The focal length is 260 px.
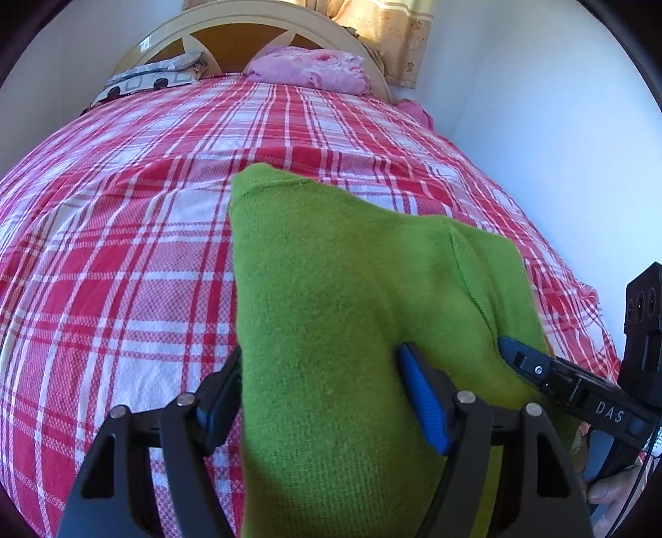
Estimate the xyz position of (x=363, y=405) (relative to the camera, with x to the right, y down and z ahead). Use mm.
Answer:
(14, 42, 78)

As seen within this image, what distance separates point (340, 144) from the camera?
36.0 cm

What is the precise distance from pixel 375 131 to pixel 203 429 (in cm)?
57.5

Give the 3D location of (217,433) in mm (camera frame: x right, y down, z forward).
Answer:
(-34, 48, 65)

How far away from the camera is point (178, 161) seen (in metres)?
0.221

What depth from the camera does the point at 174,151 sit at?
267mm

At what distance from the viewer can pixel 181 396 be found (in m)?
0.071

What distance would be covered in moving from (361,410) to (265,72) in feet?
4.019

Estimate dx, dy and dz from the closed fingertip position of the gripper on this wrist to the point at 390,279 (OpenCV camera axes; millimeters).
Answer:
(36, -37, 4)

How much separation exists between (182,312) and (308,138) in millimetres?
333

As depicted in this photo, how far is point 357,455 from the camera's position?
0.066 meters

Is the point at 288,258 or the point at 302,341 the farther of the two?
the point at 288,258

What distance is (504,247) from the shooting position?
169mm

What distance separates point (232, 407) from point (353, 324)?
0.184 feet

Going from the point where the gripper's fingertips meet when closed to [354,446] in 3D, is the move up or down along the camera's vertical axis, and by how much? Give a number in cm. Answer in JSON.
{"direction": "down", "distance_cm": 1.7}

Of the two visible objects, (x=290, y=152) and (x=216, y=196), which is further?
(x=290, y=152)

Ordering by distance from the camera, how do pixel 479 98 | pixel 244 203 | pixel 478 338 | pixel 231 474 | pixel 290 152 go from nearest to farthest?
1. pixel 231 474
2. pixel 478 338
3. pixel 244 203
4. pixel 290 152
5. pixel 479 98

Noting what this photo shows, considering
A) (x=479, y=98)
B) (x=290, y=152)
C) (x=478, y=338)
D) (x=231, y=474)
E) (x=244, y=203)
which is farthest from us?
(x=479, y=98)

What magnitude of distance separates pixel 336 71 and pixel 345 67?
0.057 m

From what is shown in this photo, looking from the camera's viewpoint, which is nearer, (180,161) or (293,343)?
(293,343)

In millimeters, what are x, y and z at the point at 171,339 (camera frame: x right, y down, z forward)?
(-83, 31, 117)

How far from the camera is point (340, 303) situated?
100 millimetres

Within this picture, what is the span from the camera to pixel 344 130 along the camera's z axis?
0.423 m

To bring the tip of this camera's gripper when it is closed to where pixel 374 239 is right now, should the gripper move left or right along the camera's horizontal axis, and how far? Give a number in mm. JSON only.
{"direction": "right", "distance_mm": 31}

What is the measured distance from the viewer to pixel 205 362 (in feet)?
0.376

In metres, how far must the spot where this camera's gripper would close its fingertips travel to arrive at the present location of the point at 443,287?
0.079
